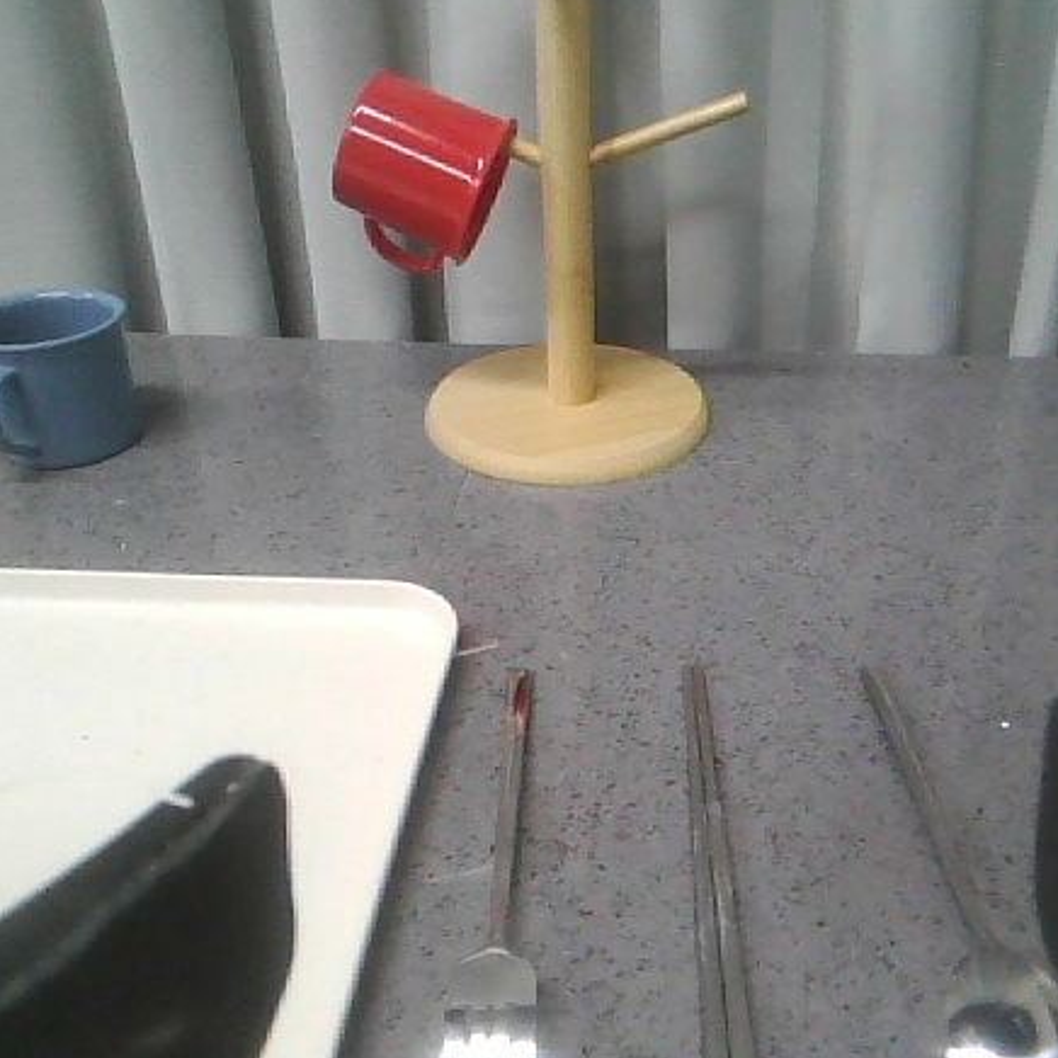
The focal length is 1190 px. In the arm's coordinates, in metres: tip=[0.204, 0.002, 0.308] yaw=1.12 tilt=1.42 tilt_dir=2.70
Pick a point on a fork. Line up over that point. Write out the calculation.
Fork: at (491, 1005)
Where the gripper would land: below the image
Gap right in the image ≈ -0.057 m
Gap up in the image ≈ 0.134 m
Image right, in the arm's axes = (cos(yaw), sin(yaw)) = (cos(1.12), sin(1.12)) = (0.436, 0.900)
Image up, in the arm's axes = (-sin(yaw), cos(yaw)) = (-0.900, 0.436)
Move = gap right × image right + gap up × image up = -0.057 × (0.436, 0.900) + 0.134 × (-0.900, 0.436) = (-0.145, 0.007) m
Target = tip + move = (0.204, 0.002) + (-0.145, 0.007) = (0.059, 0.009) m
Distance to move = √((-0.145)² + 0.007²) = 0.145 m
Already lined up (within 0.02 m)? 0.145 ≥ 0.02, so no
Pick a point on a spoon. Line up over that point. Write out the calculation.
Spoon: at (1013, 1037)
Where the gripper would land: below the image
Gap right in the image ≈ 0.083 m
Gap up in the image ≈ 0.127 m
Image right, in the arm's axes = (cos(yaw), sin(yaw)) = (cos(1.12), sin(1.12)) = (0.436, 0.900)
Image up, in the arm's axes = (-sin(yaw), cos(yaw)) = (-0.900, 0.436)
Move = gap right × image right + gap up × image up = 0.083 × (0.436, 0.900) + 0.127 × (-0.900, 0.436) = (-0.078, 0.130) m
Target = tip + move = (0.204, 0.002) + (-0.078, 0.130) = (0.126, 0.132) m
Distance to move = √((-0.078)² + 0.130²) = 0.152 m
Already lined up (within 0.02 m)? 0.152 ≥ 0.02, so no
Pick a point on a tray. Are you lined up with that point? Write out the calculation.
Tray: at (49, 697)
Where the gripper would land: below the image
Gap right in the image ≈ -0.231 m
Gap up in the image ≈ 0.259 m
Image right, in the arm's axes = (cos(yaw), sin(yaw)) = (cos(1.12), sin(1.12)) = (0.436, 0.900)
Image up, in the arm's axes = (-sin(yaw), cos(yaw)) = (-0.900, 0.436)
Move = gap right × image right + gap up × image up = -0.231 × (0.436, 0.900) + 0.259 × (-0.900, 0.436) = (-0.334, -0.095) m
Target = tip + move = (0.204, 0.002) + (-0.334, -0.095) = (-0.130, -0.093) m
Distance to move = √((-0.334)² + (-0.095)²) = 0.347 m
Lined up (within 0.02 m)? 0.347 ≥ 0.02, so no
